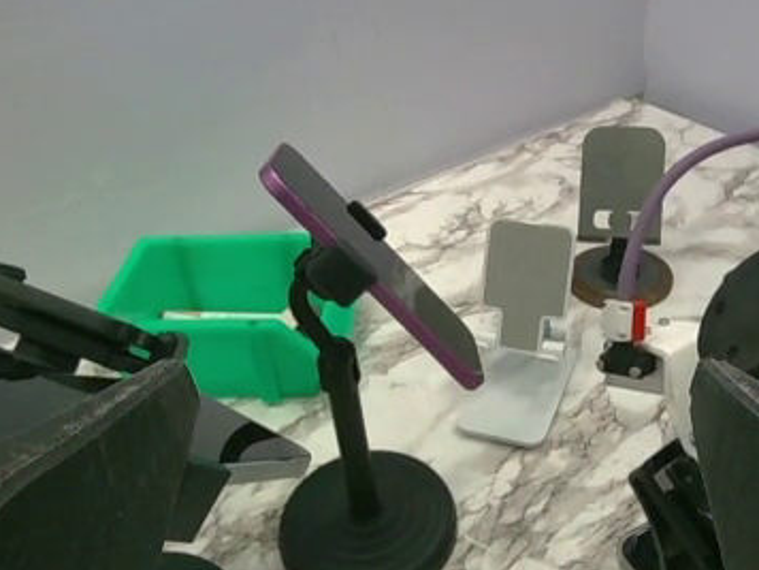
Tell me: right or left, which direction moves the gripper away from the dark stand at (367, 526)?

right

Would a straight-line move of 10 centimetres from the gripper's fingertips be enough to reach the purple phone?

no

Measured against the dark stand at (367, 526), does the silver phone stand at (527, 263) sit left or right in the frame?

right

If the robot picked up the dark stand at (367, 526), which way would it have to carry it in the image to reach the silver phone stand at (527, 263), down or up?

up

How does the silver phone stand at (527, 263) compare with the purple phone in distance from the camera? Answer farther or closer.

farther

